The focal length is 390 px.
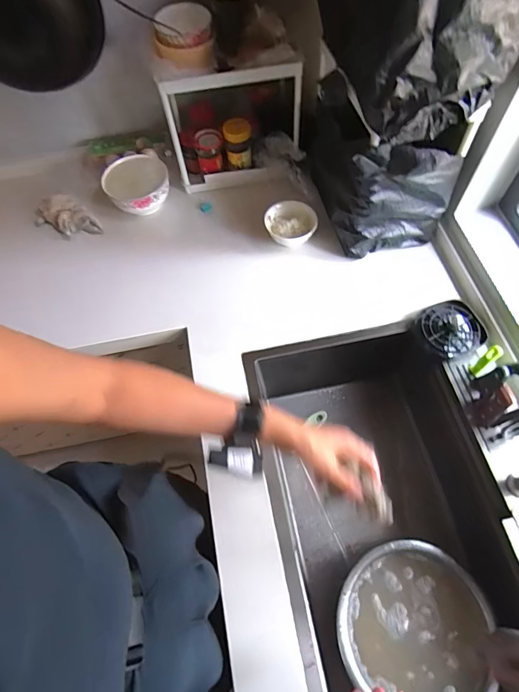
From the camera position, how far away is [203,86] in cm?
78.0

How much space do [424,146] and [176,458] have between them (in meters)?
0.753

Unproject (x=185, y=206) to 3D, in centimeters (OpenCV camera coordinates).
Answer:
(-18.6, -35.2, 98.1)

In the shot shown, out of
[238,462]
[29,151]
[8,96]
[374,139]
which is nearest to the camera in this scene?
[238,462]

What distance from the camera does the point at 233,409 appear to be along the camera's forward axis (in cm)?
47.7

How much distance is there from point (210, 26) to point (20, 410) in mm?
828

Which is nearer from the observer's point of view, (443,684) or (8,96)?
(443,684)

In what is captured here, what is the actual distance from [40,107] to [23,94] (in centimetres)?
4.3

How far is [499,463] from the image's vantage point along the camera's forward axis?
2.200 feet

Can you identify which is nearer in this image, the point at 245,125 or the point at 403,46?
the point at 403,46

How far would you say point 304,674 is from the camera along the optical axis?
1.784 ft

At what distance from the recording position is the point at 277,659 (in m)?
0.551

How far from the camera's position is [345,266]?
3.071 ft

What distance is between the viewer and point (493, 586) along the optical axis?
83.2 cm

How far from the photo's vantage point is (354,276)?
0.946 metres

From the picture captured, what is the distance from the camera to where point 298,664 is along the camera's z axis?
54.9 centimetres

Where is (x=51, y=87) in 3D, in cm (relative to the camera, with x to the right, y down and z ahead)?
(-47.4, -58.8, 88.7)

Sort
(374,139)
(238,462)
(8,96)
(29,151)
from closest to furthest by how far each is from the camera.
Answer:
(238,462) → (374,139) → (8,96) → (29,151)

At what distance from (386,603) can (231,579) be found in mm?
310

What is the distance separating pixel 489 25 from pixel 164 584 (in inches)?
30.57

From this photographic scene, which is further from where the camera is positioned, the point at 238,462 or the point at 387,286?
the point at 387,286

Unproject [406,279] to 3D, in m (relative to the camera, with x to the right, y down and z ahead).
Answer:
(0.374, -0.170, 0.990)

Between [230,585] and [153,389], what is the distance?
36.8 cm
